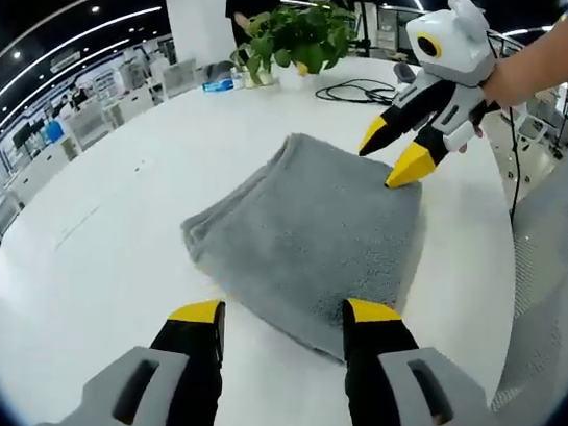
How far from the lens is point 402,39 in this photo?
4.070 m

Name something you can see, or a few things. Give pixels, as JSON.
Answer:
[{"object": "white table", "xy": [102, 241]}]

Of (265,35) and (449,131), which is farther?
(265,35)

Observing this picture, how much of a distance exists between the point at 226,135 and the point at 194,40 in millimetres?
3362

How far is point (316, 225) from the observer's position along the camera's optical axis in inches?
7.22

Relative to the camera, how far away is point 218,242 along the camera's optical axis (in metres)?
0.181

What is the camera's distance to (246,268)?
163 mm

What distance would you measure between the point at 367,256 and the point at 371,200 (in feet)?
0.196

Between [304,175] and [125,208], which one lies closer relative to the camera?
[304,175]

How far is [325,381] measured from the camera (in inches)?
4.74

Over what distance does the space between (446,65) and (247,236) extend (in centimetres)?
24.7

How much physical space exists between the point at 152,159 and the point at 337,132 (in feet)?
1.214

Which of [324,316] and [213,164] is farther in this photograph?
[213,164]

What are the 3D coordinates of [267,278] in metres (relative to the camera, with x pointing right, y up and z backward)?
(-0.012, -0.047, -0.155)

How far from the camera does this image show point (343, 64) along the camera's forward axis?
1008 millimetres

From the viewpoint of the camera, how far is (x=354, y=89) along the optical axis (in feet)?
1.899

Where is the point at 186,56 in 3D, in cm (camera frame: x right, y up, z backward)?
(-162.1, 248.5, -264.4)

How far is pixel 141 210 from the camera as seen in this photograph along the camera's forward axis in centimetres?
27.7
